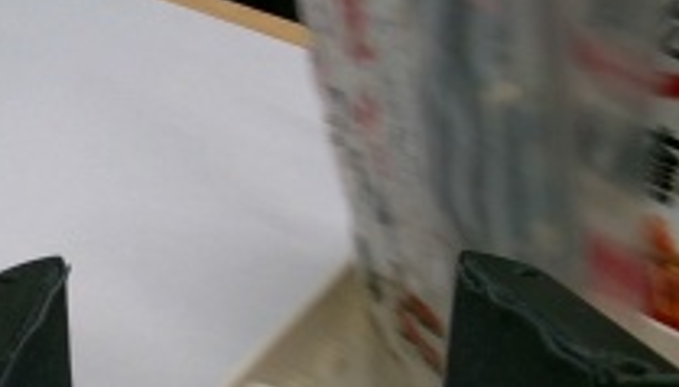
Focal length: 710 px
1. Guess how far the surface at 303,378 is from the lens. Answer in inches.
Depth: 10.9 inches.
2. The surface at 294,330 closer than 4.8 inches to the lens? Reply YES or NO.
NO
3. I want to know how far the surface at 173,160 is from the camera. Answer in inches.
Somewhere near 16.0 inches.
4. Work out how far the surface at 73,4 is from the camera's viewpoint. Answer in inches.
It's about 21.8 inches away.
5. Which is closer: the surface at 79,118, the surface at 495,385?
Going with the surface at 495,385.
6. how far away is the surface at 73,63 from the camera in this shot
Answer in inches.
Around 18.9 inches.
